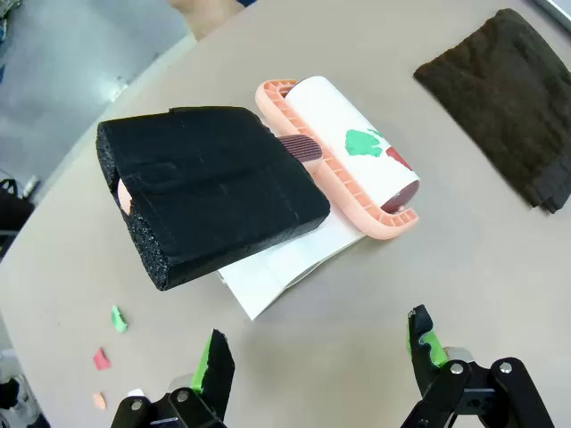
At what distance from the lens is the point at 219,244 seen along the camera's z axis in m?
0.115

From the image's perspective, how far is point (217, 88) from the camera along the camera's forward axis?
0.944ft

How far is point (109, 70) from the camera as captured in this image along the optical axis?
1.236 metres

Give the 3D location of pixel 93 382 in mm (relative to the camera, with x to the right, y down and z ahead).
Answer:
(-195, 167, 258)

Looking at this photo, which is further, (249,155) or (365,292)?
(365,292)

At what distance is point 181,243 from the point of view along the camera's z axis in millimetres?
108

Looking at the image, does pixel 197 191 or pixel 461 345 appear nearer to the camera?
pixel 197 191

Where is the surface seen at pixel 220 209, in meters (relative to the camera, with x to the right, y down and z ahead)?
(-0.025, -0.003, 0.123)

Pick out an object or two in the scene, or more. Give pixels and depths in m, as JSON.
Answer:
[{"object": "black foam handle", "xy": [214, 192], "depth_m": 0.126}, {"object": "lint roller", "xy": [344, 142], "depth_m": 0.195}]

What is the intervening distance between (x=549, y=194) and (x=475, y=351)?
14.0 cm

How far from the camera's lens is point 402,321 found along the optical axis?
222mm

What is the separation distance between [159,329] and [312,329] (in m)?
0.132

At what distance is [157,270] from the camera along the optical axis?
0.351ft

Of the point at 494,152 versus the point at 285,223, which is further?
the point at 494,152

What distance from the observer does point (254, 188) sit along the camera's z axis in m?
0.137

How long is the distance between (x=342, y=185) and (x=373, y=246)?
0.233 ft

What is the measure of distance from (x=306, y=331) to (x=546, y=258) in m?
0.210

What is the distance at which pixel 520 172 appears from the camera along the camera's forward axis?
0.214 m
